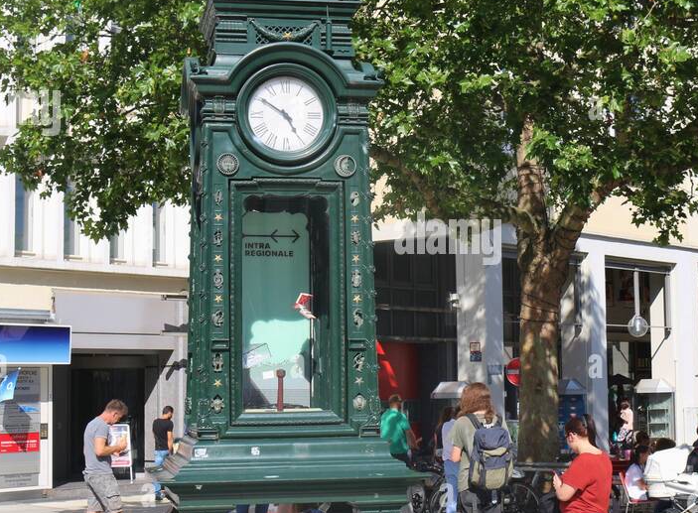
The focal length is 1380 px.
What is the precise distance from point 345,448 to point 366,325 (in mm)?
951

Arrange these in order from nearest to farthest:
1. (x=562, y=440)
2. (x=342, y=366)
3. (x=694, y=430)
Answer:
(x=342, y=366), (x=562, y=440), (x=694, y=430)

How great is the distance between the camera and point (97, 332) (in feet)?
92.3

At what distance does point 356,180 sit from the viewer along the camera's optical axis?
35.3 ft

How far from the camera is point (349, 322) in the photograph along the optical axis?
418 inches

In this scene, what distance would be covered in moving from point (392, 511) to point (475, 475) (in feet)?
5.89

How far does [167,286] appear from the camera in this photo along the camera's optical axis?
29.7 metres

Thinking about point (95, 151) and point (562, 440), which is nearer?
point (95, 151)

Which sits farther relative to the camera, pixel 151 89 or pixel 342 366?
pixel 151 89

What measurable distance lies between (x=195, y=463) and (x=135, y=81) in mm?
6897

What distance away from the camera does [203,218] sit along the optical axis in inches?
424

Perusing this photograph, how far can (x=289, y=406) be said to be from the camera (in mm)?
10750

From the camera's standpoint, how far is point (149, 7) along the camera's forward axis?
16.7 meters

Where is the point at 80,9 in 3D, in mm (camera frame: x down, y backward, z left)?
(-3026, -17281, 3272)

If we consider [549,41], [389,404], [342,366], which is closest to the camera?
[342,366]

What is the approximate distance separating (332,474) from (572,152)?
586cm

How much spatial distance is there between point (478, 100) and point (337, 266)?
5.83m

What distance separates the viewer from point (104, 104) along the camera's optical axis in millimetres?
17220

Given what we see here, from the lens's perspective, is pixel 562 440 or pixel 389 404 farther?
pixel 562 440

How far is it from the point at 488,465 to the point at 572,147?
14.2ft

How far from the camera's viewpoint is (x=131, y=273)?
2884 centimetres

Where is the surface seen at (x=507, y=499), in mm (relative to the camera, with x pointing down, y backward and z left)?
(3189, -17961, -2079)

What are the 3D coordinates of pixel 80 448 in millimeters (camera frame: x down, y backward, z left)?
(4149, -30144, 5751)
